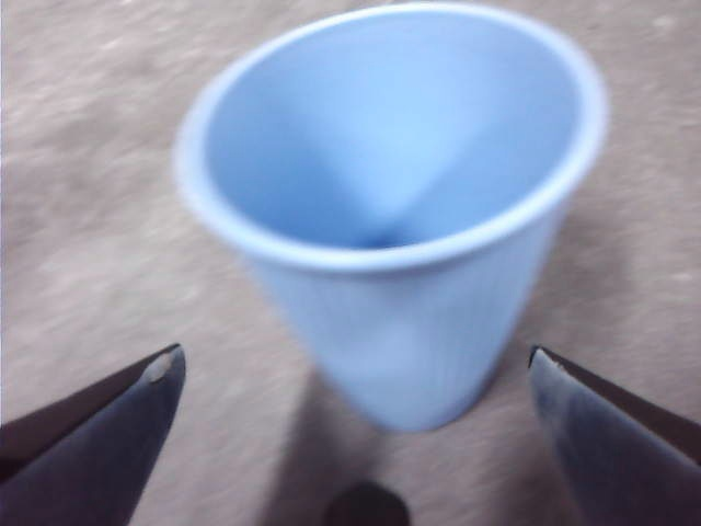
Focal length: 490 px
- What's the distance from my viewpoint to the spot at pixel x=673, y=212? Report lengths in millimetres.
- about 206 millimetres
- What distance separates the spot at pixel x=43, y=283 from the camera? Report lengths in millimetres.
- about 235 millimetres
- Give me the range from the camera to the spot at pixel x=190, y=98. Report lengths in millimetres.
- about 321 millimetres
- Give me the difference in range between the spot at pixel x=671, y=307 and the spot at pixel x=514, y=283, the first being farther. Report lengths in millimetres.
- about 78 millimetres
